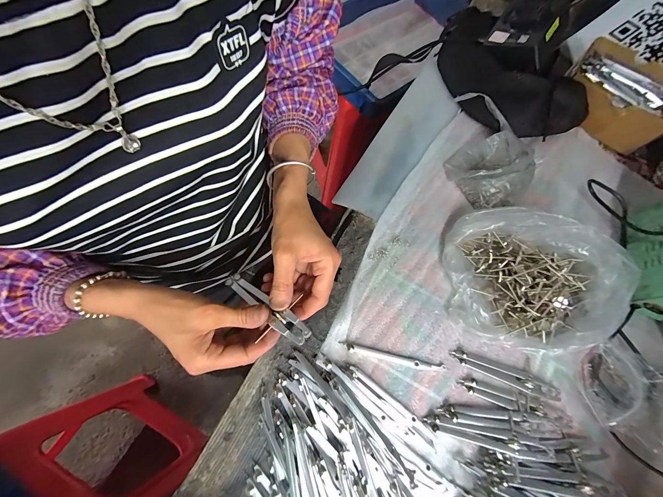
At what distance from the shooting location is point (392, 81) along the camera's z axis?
2.287ft

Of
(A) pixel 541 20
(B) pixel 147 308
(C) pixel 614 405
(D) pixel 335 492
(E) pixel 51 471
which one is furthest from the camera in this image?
(E) pixel 51 471

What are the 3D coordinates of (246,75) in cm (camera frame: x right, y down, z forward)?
(-6.5, -13.3, 21.8)

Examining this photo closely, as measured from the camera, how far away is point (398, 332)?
1.130ft

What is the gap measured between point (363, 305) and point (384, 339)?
0.153ft

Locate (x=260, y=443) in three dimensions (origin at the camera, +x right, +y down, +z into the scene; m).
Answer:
(-0.074, 0.203, 0.296)

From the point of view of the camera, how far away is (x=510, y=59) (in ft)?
1.351

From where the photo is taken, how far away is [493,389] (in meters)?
0.327

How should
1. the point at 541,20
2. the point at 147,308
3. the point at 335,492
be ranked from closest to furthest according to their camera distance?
the point at 147,308 < the point at 335,492 < the point at 541,20

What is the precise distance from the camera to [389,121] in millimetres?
461

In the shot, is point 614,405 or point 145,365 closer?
point 614,405

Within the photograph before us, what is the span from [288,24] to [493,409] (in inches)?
17.69

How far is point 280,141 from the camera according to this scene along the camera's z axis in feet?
1.045

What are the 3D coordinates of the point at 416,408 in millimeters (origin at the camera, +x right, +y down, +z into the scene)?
(96, 180, 318)

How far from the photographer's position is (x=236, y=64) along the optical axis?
206 mm

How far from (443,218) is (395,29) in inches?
25.83

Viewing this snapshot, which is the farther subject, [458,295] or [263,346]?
[458,295]

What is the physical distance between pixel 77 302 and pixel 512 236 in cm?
47.9

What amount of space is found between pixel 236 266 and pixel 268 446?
221 mm

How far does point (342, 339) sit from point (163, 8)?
315 millimetres

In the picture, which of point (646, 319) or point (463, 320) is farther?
point (646, 319)

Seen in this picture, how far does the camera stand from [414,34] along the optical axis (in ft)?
2.496

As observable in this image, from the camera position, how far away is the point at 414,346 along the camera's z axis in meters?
0.341
